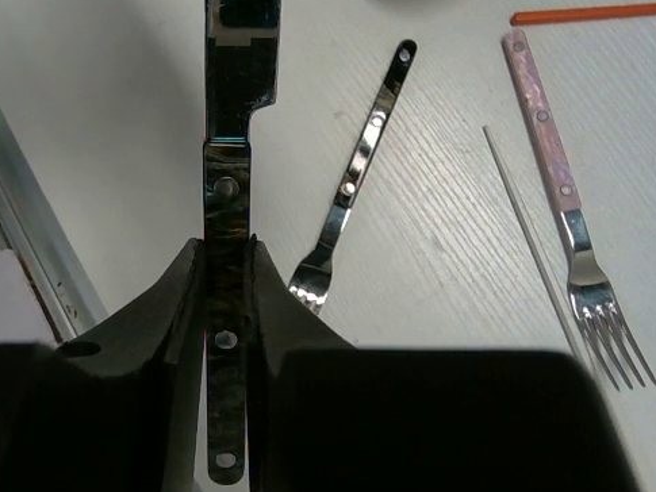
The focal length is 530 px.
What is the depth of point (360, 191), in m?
0.338
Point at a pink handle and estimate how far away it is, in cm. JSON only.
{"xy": [555, 168], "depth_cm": 30.9}
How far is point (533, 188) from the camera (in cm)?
32.0
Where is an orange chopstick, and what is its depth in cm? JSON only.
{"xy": [545, 16], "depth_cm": 32.6}
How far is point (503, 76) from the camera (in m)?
0.330
